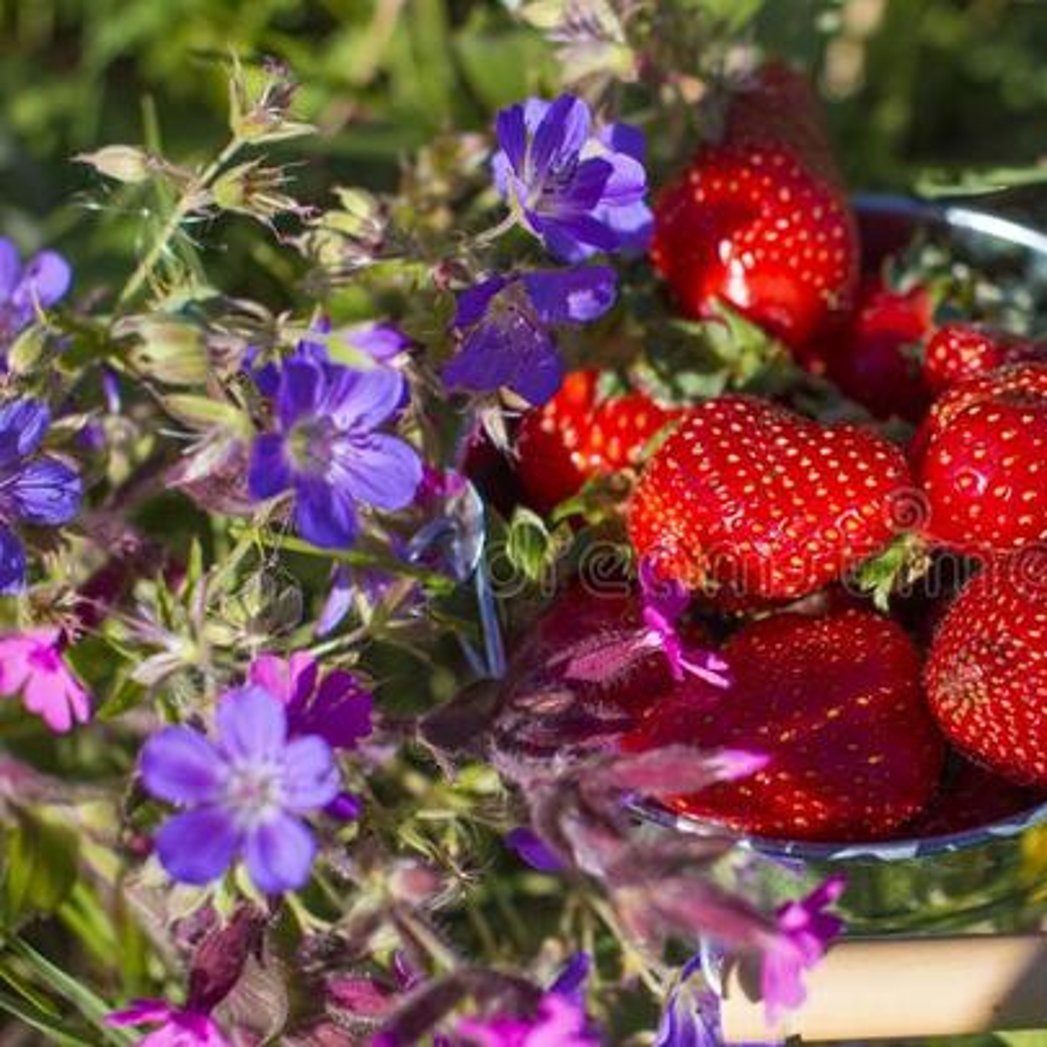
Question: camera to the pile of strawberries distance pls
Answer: 41.4 cm.

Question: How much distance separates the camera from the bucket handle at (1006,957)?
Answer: 40.4 cm.

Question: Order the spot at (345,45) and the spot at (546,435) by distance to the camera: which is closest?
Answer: The spot at (546,435).

